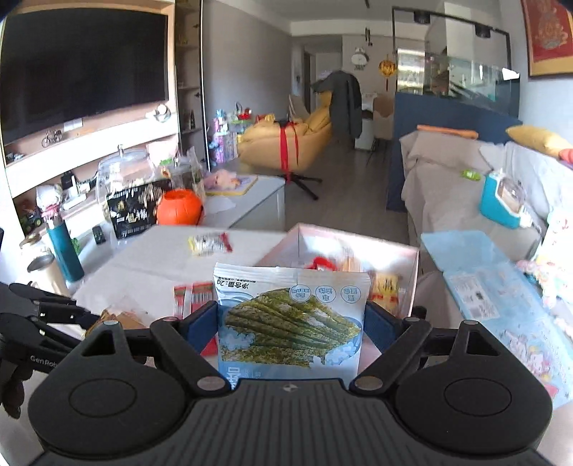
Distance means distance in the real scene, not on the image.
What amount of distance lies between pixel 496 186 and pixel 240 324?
96.7 centimetres

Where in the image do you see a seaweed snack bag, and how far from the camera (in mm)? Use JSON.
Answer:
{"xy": [292, 319], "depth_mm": 118}

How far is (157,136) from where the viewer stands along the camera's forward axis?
208.9 cm

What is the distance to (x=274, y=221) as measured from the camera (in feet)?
3.981

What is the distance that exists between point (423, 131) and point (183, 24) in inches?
100.01

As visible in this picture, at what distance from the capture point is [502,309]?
40.9 centimetres

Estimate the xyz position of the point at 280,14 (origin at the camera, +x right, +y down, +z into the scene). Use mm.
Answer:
(-176, -4262, 3656)

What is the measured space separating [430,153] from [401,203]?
1.708ft

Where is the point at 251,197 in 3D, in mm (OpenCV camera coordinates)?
(-156, -182, 1072)

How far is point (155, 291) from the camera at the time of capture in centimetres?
38.9

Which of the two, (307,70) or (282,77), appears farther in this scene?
(307,70)

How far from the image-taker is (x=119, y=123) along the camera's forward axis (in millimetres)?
1733

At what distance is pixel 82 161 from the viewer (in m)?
1.515

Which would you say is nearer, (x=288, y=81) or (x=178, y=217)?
(x=178, y=217)

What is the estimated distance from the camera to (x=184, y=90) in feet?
7.478

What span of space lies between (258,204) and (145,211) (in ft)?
1.403

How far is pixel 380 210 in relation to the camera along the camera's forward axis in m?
1.927

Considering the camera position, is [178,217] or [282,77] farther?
[282,77]
